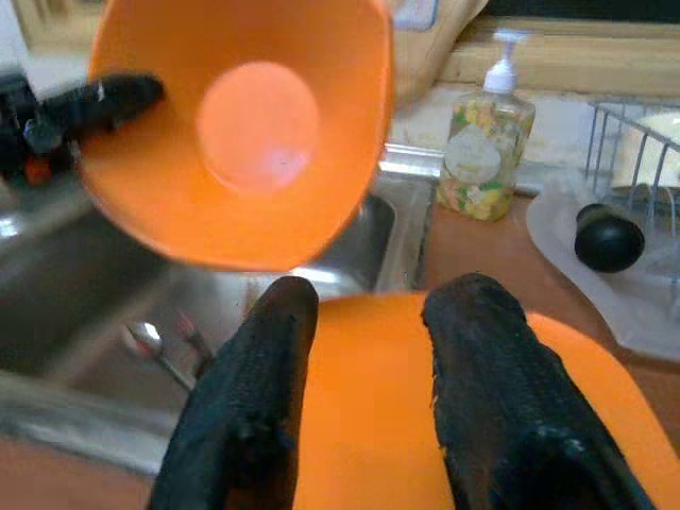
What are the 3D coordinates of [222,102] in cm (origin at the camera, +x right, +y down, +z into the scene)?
(-8.4, -10.5, 30.3)

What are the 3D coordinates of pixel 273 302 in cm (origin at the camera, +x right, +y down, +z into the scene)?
(-1.3, 1.0, 8.5)

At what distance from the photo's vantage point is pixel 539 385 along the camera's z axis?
0.062 metres

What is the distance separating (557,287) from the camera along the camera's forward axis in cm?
36.3

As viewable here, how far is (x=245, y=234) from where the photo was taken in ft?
0.861

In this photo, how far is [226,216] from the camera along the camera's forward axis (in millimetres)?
278

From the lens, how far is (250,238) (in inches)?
10.20

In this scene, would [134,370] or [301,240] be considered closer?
[301,240]

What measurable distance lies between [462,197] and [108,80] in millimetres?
348

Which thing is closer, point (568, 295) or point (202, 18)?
point (202, 18)

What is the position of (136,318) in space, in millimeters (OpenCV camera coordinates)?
(-256, 84, 537)

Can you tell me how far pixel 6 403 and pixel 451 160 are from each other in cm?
42.2

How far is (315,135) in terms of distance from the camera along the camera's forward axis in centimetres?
29.4

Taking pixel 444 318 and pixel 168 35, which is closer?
pixel 444 318

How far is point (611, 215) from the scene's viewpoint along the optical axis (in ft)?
1.112

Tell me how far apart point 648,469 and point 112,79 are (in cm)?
34.4

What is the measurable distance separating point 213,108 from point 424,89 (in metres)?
0.329

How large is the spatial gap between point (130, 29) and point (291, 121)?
117 mm

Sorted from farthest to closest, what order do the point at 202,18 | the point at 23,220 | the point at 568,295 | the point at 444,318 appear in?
1. the point at 23,220
2. the point at 568,295
3. the point at 202,18
4. the point at 444,318

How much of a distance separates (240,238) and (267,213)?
0.097 feet

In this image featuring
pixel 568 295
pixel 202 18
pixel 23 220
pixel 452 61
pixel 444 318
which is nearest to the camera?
pixel 444 318

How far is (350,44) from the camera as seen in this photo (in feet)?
0.838

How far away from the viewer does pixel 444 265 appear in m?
0.391
